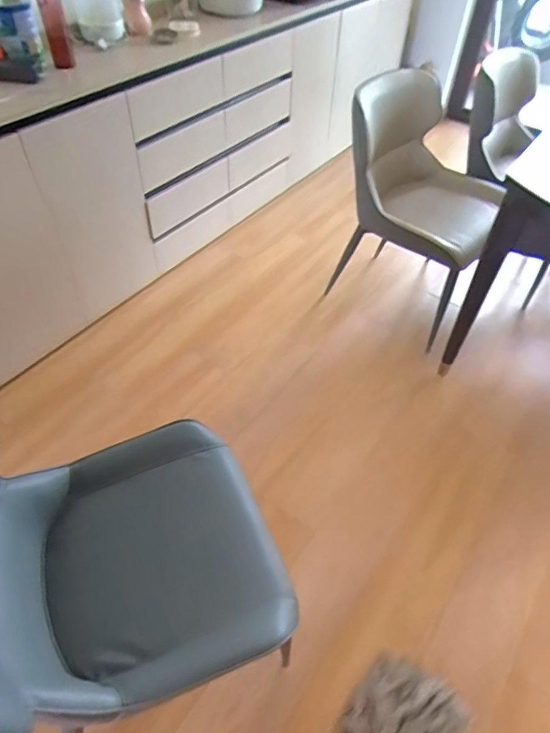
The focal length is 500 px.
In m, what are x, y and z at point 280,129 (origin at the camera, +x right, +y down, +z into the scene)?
(0.027, -1.089, 2.282)

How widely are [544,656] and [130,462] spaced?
107.7 cm

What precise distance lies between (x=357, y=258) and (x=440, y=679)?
1.573 metres

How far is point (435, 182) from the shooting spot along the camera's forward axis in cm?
173.5

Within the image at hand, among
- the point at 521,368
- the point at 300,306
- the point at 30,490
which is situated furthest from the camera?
the point at 300,306

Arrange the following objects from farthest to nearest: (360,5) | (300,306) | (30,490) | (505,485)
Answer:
(360,5)
(300,306)
(505,485)
(30,490)

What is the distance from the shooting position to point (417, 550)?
136.3cm

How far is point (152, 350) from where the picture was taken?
70.15 inches

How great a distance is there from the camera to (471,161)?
1.781m

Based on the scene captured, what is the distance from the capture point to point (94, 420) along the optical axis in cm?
159.3

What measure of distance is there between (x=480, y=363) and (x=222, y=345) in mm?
945

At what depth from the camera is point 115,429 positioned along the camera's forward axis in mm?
1587

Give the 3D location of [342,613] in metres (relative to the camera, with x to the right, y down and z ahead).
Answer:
(0.171, 0.623, 1.254)

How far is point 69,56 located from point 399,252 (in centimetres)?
150.1

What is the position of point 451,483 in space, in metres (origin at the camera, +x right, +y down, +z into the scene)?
(0.541, 0.360, 1.523)

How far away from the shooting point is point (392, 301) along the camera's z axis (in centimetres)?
201.9

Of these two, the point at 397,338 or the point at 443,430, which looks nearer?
the point at 443,430

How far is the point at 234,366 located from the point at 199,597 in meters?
0.991

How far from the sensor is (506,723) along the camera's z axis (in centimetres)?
108.5

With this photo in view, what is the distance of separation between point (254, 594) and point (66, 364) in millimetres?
1148

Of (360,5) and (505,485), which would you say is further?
(360,5)

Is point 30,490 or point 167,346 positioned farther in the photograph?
point 167,346

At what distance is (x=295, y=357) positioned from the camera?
181.7 cm
